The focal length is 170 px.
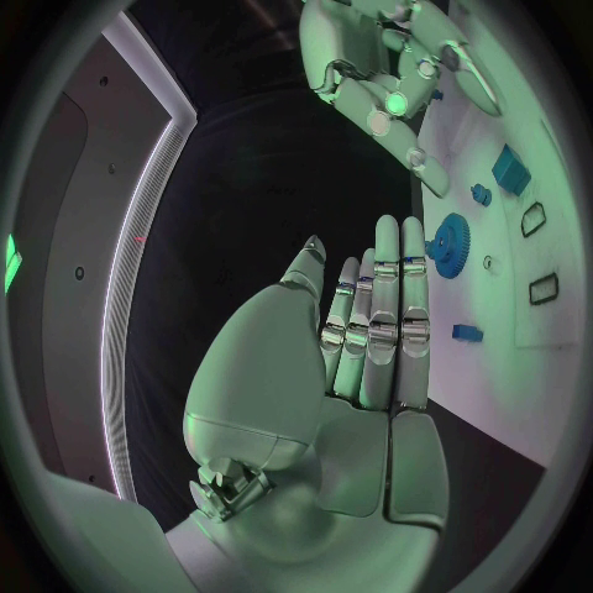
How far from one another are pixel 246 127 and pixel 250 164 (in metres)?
0.26

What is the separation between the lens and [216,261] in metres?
0.69

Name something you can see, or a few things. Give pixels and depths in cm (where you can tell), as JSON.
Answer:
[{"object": "gear", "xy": [449, 240], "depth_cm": 13.9}, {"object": "blue block", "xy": [510, 169]}]

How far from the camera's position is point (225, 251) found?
0.68 m

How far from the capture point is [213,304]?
0.67 m

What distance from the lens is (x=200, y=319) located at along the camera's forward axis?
0.68 meters

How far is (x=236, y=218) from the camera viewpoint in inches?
26.89

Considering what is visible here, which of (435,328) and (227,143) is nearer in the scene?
(435,328)

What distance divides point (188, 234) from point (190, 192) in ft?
0.75

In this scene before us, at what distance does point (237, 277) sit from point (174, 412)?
70.0 cm

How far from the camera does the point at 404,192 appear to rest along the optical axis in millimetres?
529

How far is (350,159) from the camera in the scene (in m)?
0.59

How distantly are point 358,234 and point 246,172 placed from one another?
56.7 cm

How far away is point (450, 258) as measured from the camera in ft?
0.46

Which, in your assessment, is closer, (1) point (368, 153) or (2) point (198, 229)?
(1) point (368, 153)

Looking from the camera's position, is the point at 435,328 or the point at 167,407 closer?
the point at 435,328

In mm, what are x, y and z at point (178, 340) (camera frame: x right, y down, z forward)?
(-608, 175, 704)

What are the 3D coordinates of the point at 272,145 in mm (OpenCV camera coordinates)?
(-133, -583, 682)
